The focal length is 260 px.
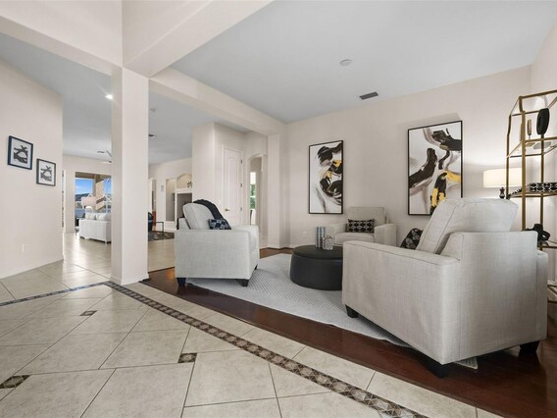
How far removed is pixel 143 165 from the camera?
313 centimetres

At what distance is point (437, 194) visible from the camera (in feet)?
13.9

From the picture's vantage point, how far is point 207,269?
2888 millimetres

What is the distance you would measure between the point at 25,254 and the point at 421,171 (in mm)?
6300

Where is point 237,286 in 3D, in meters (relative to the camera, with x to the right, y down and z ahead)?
(-0.48, 0.90, 2.95)

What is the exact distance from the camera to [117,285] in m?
2.92

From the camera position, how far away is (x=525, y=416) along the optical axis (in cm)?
115

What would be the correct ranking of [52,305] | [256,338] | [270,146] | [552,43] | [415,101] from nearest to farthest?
[256,338], [52,305], [552,43], [415,101], [270,146]

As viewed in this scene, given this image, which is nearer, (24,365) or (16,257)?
(24,365)

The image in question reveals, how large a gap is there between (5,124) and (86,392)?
397cm

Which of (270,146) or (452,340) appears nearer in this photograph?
(452,340)

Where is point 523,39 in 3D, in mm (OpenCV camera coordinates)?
(2816, -1955, 3084)

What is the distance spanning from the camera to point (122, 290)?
8.94ft

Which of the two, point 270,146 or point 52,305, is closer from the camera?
point 52,305

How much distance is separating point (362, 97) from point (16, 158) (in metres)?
5.46

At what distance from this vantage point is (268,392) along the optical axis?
125cm

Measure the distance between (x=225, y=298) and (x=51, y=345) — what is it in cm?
133

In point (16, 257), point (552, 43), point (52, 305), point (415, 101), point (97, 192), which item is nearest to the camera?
point (52, 305)

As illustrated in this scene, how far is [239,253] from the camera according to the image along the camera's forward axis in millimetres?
2856

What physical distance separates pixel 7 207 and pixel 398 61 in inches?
223

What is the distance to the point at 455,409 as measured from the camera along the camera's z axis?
1.18 m

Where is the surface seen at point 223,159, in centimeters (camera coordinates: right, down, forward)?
(-134, -119, 607)

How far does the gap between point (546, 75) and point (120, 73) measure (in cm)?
495
